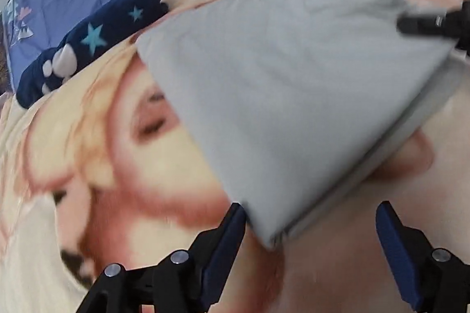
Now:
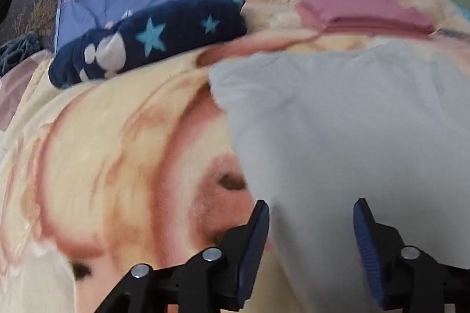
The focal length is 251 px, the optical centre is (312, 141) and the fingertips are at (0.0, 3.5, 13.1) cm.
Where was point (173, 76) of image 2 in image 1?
[113, 56]
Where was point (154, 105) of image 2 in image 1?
[102, 77]
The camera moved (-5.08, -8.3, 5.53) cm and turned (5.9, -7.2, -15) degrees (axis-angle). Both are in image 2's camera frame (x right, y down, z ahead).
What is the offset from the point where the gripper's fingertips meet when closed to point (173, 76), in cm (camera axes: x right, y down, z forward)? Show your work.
Match in image 1: (113, 56)
Lens distortion: too large to triangulate
Depth ≈ 24.0 cm
Right of the camera ≈ -15.4 cm
Down from the camera ≈ -7.2 cm
Offset = (right, down, depth) − fingertips = (-15.4, -7.2, 24.0) − (0.0, 3.5, 13.1) = (-15.4, -10.7, 10.9) cm
Is that point where the fingertips would close? no
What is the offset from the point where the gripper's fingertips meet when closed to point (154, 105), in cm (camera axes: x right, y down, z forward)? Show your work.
Match in image 1: (102, 77)
Lens distortion: too large to triangulate
Depth ≈ 20.9 cm
Right of the camera ≈ -15.5 cm
Down from the camera ≈ -3.5 cm
Offset = (right, down, depth) − fingertips = (-15.5, -3.5, 20.9) − (0.0, 3.5, 13.1) = (-15.5, -7.0, 7.8) cm
Is that point where the fingertips would close? no
